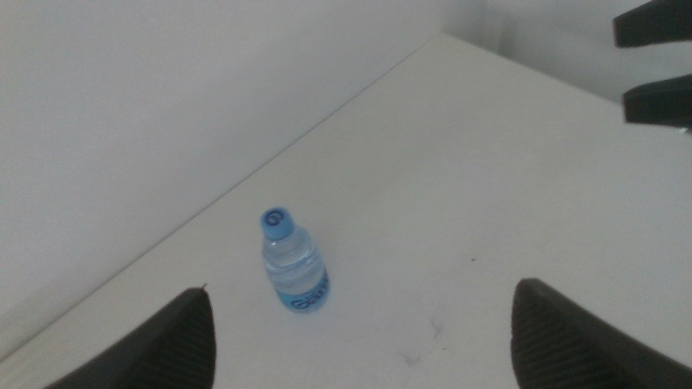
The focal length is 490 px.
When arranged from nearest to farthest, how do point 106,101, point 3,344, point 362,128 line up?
point 106,101 < point 3,344 < point 362,128

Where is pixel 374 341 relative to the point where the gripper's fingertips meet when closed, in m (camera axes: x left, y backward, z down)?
(-0.030, -0.455, 0.142)

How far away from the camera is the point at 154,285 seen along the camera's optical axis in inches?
26.45

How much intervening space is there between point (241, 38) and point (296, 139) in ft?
0.708

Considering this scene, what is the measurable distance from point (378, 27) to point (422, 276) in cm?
42.3

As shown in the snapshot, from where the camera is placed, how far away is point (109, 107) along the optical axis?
1.789ft

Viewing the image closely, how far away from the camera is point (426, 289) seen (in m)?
0.604

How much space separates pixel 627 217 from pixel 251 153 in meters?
0.524

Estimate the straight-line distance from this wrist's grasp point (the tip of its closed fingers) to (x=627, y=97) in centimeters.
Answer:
23.4

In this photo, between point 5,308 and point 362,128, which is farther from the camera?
point 362,128

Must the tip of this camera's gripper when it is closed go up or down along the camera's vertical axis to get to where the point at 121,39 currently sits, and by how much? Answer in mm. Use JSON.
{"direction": "up", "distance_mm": 193}

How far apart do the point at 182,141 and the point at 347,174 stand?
24.4cm

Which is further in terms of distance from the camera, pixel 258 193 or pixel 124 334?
pixel 258 193

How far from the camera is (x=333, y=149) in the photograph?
2.574ft

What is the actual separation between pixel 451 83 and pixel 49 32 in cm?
59.1

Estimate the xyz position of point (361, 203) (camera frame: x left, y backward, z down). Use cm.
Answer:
(-2.3, -70.6, 1.3)

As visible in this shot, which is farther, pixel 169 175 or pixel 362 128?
pixel 362 128

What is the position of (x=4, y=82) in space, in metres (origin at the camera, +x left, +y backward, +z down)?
(0.313, -0.450, -0.103)

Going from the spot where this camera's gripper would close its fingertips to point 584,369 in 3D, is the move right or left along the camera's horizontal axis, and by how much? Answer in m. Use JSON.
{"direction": "right", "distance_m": 0.039}

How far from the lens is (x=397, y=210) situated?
0.687 m

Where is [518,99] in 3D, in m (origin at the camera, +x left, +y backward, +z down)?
(-0.274, -0.780, -0.150)

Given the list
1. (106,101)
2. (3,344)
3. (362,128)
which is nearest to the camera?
(106,101)

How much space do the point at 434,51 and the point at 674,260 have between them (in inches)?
20.35

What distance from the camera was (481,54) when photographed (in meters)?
0.867

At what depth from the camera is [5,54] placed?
0.438m

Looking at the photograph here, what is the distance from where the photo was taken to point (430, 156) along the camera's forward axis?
2.423 ft

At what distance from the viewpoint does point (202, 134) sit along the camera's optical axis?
0.664 meters
